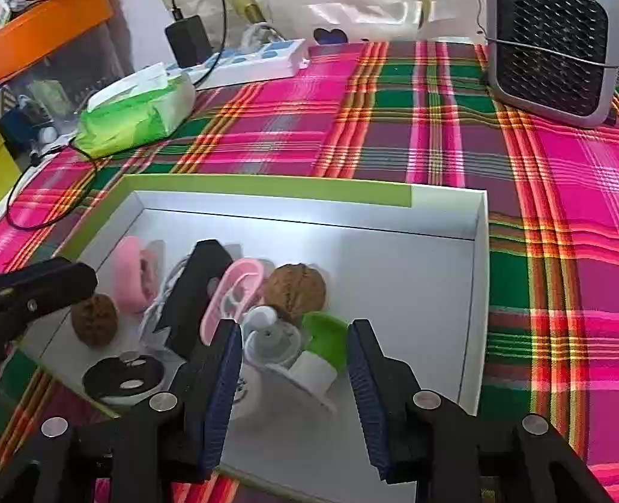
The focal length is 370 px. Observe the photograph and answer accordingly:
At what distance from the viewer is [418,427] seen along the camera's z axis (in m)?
0.074

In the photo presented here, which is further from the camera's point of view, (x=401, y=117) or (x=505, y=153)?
(x=401, y=117)

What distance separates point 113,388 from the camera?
14.0 centimetres

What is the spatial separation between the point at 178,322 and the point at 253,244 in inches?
2.91

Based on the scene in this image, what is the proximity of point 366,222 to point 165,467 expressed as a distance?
0.551ft

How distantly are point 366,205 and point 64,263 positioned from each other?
16.7 centimetres

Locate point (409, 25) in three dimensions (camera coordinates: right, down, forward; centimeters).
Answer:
(13.4, -29.2, 40.4)

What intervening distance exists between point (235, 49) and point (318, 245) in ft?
1.233

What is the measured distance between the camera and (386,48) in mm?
413

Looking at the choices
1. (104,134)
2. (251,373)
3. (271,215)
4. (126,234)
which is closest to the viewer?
(251,373)

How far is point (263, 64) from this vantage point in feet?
1.282

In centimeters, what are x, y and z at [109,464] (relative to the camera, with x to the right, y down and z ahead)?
(-4.2, 4.7, 6.2)

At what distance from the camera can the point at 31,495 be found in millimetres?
45

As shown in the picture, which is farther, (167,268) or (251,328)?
(167,268)

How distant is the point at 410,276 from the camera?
0.184m

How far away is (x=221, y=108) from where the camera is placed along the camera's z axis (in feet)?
1.206

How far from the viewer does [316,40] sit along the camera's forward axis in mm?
455

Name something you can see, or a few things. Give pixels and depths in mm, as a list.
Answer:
- black block [193,292]: 174 mm
